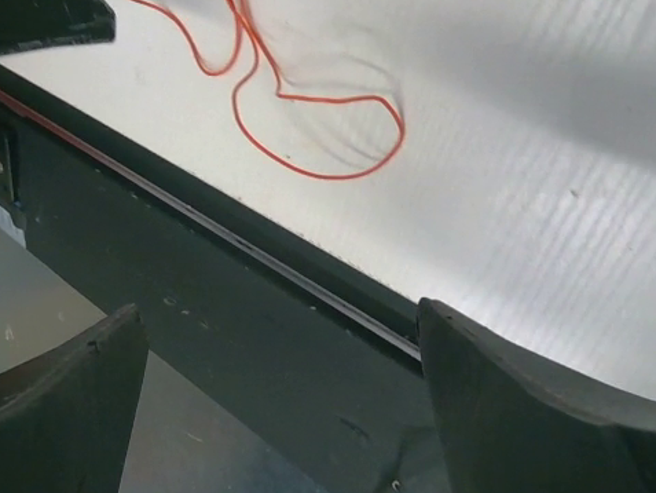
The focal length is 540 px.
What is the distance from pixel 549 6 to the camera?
194 mm

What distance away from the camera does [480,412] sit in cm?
10.6

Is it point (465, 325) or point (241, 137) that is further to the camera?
point (241, 137)

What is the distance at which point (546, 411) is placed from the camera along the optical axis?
0.080 m

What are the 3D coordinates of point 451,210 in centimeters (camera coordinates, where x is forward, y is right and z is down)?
(24.2, 5.4, -1.6)

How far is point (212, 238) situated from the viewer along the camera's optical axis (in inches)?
13.14

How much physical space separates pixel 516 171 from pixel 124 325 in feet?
0.539

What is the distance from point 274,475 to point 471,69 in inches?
12.11

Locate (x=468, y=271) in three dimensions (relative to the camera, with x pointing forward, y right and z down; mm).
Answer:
(249, 63, 12)

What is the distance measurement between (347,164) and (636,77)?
0.121 metres

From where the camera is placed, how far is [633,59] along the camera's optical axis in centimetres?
18.7

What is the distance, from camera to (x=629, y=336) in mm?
222

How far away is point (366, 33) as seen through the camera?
9.13 inches

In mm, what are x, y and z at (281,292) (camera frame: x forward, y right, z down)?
(316, -28, 27)

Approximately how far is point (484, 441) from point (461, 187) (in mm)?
148

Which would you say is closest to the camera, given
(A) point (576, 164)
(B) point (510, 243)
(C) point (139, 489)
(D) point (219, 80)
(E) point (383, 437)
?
(A) point (576, 164)

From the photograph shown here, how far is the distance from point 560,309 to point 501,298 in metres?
0.024

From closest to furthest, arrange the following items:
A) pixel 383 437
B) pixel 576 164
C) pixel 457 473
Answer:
pixel 457 473 < pixel 576 164 < pixel 383 437

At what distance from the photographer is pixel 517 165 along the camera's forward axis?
0.220 m

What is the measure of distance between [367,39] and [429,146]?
53 millimetres

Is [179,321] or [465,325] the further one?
[179,321]

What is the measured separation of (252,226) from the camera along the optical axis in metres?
0.314

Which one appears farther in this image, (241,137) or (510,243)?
(241,137)
